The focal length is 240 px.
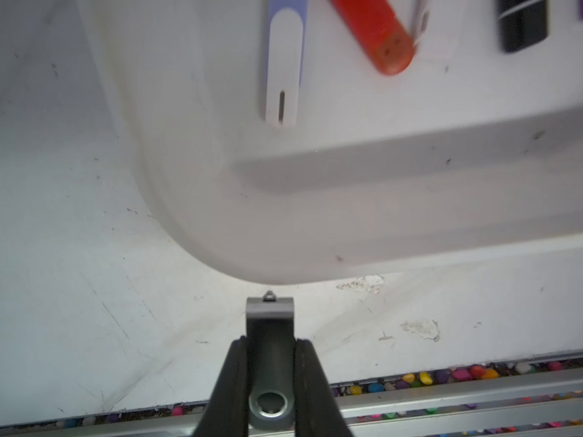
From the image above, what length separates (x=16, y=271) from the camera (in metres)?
0.157

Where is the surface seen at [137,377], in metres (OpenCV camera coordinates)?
(-0.122, 0.117, 0.187)

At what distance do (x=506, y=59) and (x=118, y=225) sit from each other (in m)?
0.234

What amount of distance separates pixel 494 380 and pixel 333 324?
0.459 ft

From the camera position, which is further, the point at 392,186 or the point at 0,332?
the point at 0,332

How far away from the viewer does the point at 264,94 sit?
0.424 feet

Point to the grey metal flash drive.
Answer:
(269,315)

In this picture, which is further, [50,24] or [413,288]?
[413,288]

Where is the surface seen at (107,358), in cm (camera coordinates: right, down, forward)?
(-14.2, 10.0, 18.1)

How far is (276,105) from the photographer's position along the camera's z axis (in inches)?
5.12

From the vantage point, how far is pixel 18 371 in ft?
0.597

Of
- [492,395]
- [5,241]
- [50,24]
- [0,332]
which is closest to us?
[50,24]

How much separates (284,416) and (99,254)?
157 millimetres

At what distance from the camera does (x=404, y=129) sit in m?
0.139

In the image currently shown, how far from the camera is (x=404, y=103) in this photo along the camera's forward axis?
0.134m

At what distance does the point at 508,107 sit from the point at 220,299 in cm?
20.1

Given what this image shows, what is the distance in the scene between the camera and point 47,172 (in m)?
0.138

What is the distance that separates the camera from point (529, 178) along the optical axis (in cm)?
14.9
